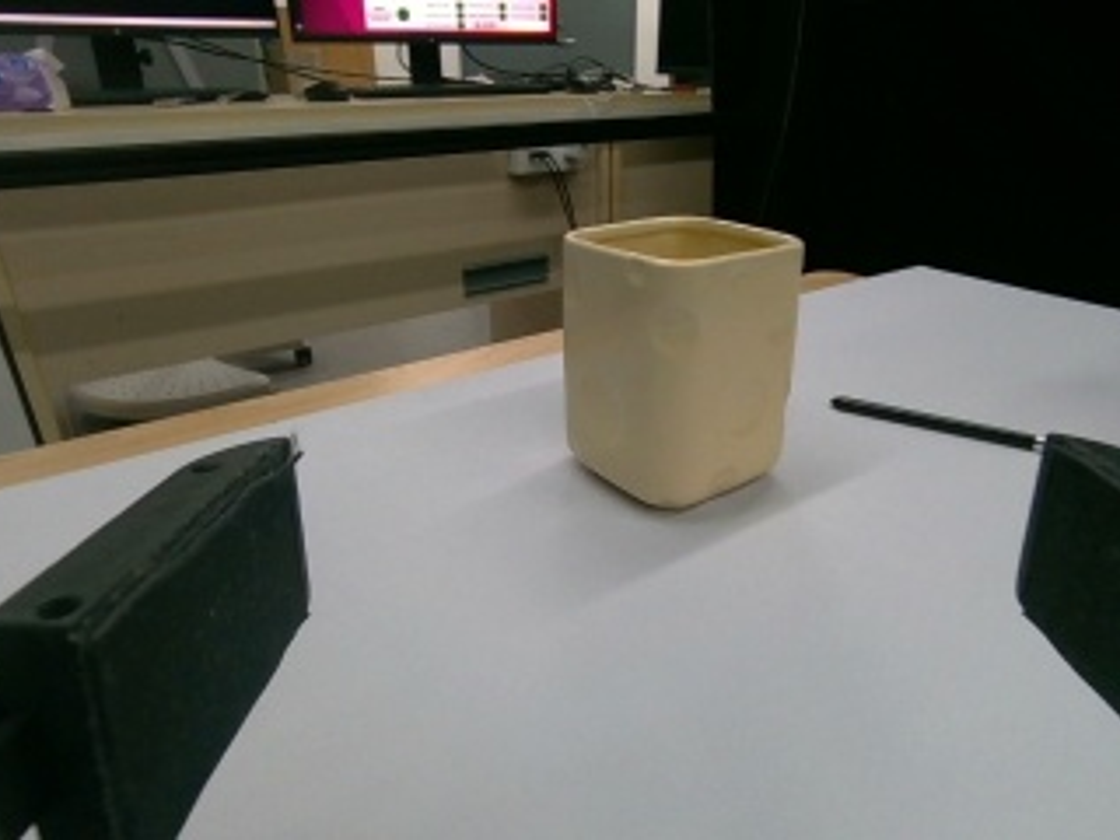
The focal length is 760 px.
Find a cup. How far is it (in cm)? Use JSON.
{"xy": [680, 358], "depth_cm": 29.1}
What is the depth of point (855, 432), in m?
0.40
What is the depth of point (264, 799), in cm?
20.0
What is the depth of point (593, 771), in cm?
20.7
